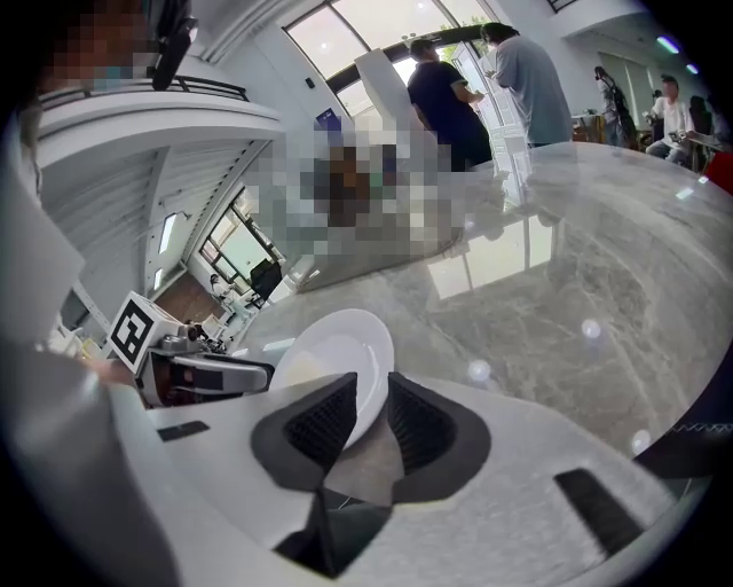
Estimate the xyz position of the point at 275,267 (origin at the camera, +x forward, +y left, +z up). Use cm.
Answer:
(215.2, 126.5, 25.6)

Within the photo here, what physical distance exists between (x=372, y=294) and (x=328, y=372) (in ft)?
0.366

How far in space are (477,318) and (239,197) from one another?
4751 millimetres

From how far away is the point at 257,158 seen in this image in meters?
2.472

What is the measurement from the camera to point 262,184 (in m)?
2.772

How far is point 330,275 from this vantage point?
0.344 m

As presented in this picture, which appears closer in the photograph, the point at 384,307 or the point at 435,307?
the point at 435,307

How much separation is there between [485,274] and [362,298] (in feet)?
0.489

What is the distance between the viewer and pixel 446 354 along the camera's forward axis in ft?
0.393

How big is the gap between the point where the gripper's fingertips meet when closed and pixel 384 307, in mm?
96

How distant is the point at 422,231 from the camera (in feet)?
0.937

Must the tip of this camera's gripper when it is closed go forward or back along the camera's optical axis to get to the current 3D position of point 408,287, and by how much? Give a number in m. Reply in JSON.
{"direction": "forward", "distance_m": 0.094}

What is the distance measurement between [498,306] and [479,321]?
0.022 meters

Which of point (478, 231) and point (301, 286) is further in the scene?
point (301, 286)

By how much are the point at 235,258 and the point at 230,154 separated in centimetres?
287.1

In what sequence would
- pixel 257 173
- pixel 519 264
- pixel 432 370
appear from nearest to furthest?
pixel 432 370, pixel 519 264, pixel 257 173

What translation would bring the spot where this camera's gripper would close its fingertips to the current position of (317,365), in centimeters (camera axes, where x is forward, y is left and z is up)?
(6.3, 4.8, -3.0)

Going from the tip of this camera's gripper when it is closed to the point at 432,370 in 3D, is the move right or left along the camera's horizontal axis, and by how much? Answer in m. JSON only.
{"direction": "right", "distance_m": 0.054}

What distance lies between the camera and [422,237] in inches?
10.57

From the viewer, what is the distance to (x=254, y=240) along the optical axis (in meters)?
3.765

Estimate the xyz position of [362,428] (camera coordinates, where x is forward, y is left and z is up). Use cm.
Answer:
(9.8, 0.5, -9.6)

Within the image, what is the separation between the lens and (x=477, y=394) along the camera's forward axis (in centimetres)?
9.6

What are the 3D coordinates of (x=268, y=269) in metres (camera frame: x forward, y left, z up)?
(2.071, 1.321, 0.219)

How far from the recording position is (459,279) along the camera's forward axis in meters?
0.167

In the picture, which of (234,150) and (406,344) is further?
(234,150)

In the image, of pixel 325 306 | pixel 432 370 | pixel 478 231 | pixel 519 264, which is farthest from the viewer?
pixel 325 306

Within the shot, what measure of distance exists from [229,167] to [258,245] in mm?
1935
